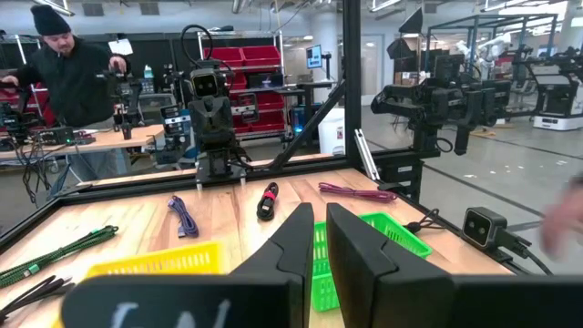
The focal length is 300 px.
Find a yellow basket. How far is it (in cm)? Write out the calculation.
Position in the image: (195, 259)
Edge pixels: (103, 263), (222, 257)
Size in the image = √((222 - 103)² + (263 - 257)²) = 119 px
True size ≈ 13.8 cm
Depth = focal length · true size / size in the image = 300 · 13.8 / 119 = 34.8 cm
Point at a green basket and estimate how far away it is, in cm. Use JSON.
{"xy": [324, 297], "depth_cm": 32.7}
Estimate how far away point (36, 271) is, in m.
0.440
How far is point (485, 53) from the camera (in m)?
4.166
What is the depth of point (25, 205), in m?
2.576
